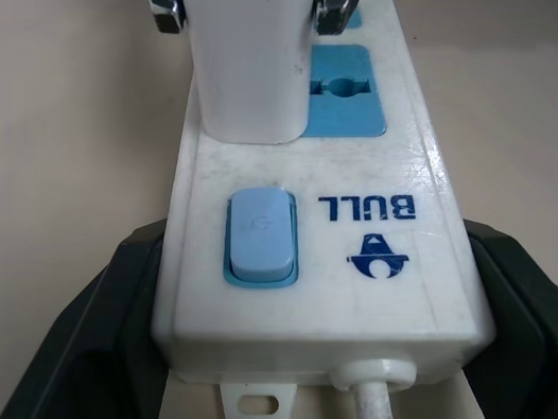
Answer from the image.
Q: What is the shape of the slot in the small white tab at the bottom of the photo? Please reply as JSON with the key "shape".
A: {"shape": "oblong"}
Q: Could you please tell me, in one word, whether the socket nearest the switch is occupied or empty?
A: Occupied
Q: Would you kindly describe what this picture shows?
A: A white BULL power strip with a pale-blue switch and a white object plugged into it lies on a light surface, with dark gripper fingers on either side.
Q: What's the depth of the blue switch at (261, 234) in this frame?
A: 7.3cm
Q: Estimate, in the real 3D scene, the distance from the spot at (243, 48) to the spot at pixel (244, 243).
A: 3.3cm
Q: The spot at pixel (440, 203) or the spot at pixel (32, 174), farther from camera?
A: The spot at pixel (32, 174)
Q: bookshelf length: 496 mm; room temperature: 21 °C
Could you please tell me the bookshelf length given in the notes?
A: The bookshelf length is given as 496 mm.
